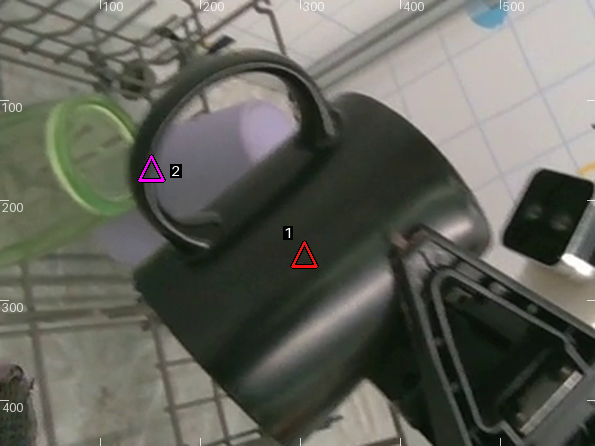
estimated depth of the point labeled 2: 18cm
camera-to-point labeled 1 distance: 19cm
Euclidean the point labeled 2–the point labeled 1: 5cm
